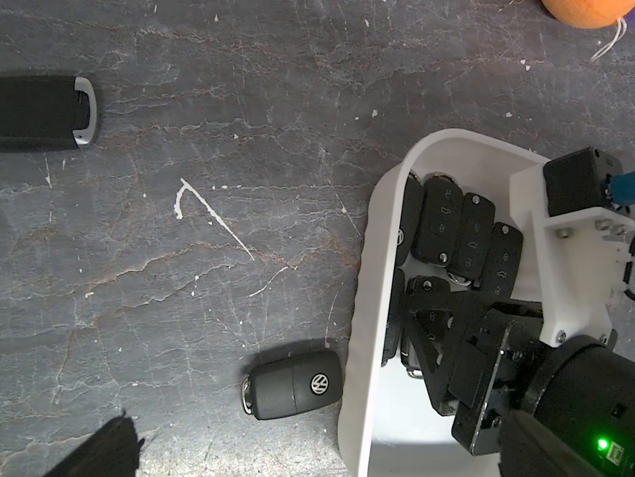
Prompt: What's your best estimate of how long the black car key @ (291, 386) is, in millimetres? Return JSON.
Response: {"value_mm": 68}

